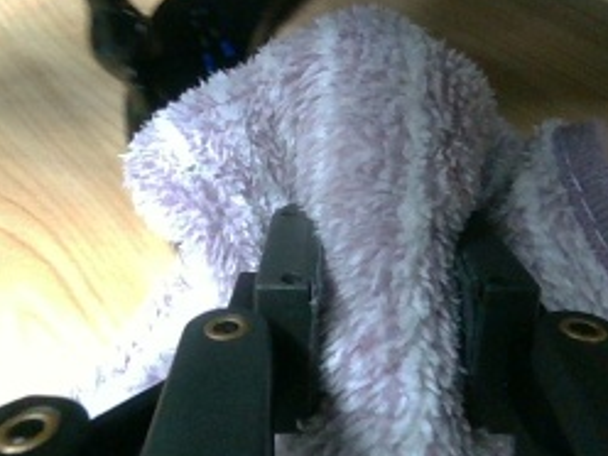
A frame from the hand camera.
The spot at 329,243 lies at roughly 89mm from the camera.
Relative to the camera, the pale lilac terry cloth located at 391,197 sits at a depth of 90mm.
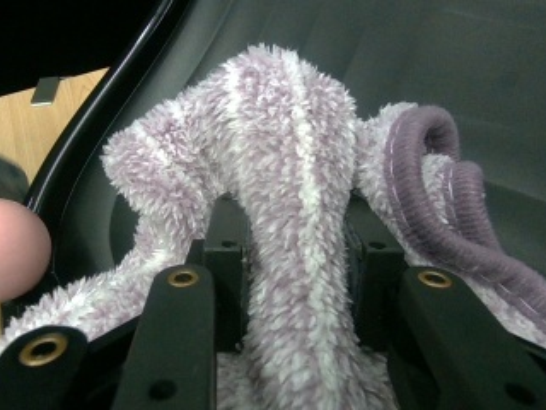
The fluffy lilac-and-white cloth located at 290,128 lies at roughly 91mm from the camera.
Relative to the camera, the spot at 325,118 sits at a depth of 94mm.
